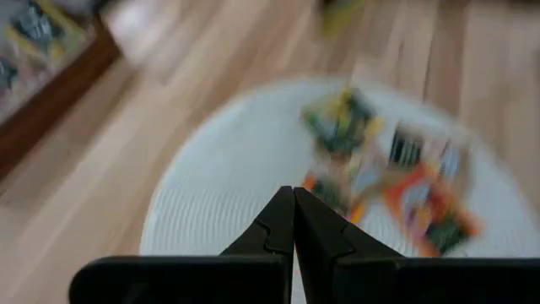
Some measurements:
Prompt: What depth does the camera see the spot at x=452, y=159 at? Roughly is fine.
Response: 29 centimeters.

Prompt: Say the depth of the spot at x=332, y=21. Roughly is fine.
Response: 41 centimeters.

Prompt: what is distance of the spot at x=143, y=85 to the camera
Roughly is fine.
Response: 37 centimeters.

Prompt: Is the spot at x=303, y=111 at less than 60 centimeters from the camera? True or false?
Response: True.

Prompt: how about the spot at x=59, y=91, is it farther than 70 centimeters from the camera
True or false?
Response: False.

